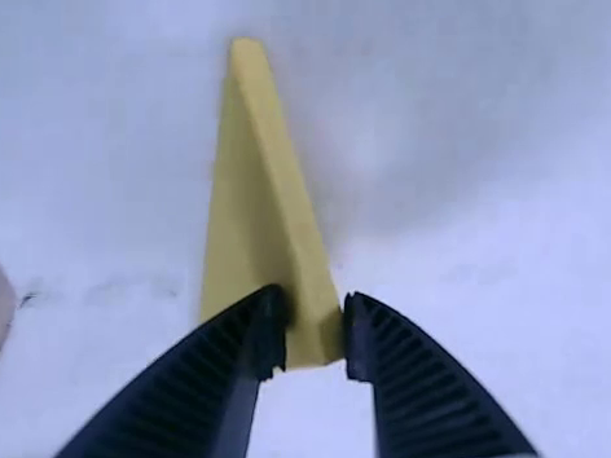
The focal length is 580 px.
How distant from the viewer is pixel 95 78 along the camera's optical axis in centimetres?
13.8

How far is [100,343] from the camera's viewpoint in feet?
0.598

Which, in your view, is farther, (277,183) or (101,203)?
(101,203)

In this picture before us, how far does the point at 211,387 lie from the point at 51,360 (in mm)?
115

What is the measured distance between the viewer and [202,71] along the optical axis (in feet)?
0.427

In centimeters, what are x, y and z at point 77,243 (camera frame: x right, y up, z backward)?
(-6.3, -0.4, -16.3)

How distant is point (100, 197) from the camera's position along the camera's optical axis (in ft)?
0.506

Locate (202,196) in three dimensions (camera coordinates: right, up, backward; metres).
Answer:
(-0.026, 0.008, -0.147)

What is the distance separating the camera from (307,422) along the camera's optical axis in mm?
182

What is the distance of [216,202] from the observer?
0.481 feet

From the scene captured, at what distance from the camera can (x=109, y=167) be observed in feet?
0.488

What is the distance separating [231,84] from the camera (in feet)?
0.422

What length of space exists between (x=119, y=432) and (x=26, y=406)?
0.465ft

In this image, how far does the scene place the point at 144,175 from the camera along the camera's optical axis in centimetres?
14.8

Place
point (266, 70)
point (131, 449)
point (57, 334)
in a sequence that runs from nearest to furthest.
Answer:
point (131, 449) → point (266, 70) → point (57, 334)

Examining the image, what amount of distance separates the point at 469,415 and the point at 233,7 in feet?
0.296

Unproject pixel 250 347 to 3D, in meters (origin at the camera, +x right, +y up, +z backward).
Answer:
(-0.010, -0.022, -0.111)

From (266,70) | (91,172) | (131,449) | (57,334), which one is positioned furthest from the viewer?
(57,334)

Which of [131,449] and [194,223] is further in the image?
[194,223]

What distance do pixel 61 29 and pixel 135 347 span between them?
93mm

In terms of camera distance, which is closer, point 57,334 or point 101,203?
point 101,203

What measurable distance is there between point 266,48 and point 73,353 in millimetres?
120
